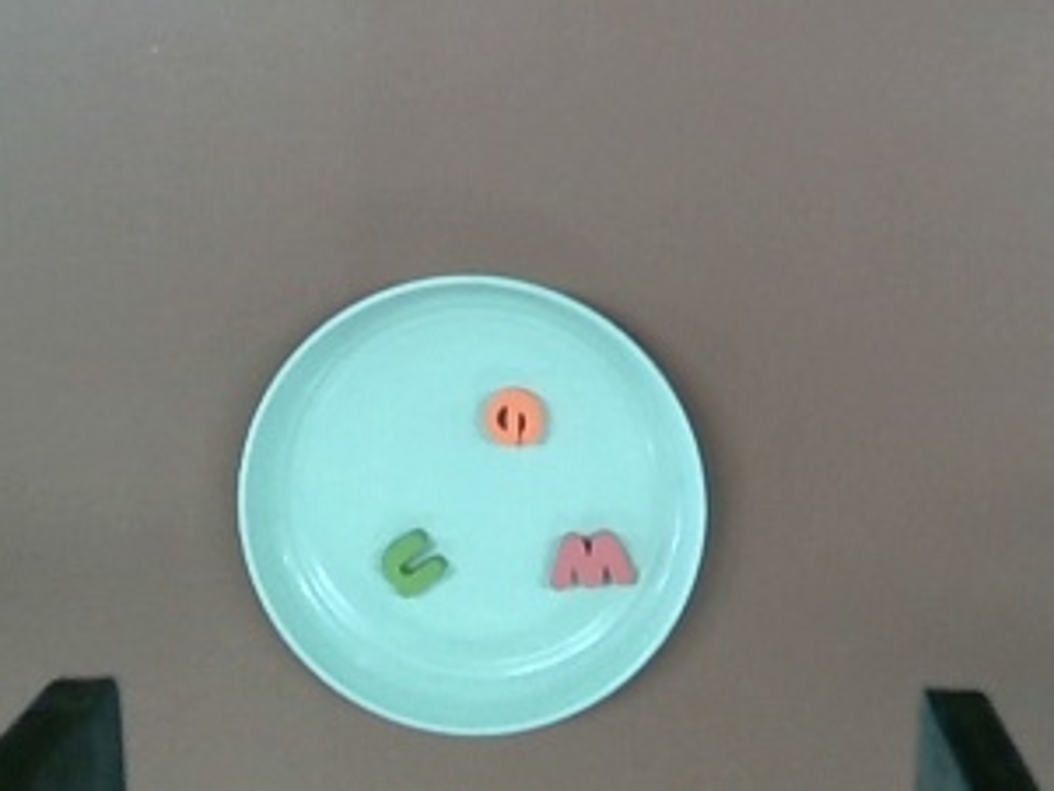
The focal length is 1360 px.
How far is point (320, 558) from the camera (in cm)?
59.3
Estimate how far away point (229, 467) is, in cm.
59.9
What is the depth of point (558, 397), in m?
0.586
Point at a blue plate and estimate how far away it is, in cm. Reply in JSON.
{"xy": [414, 537], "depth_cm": 59.1}
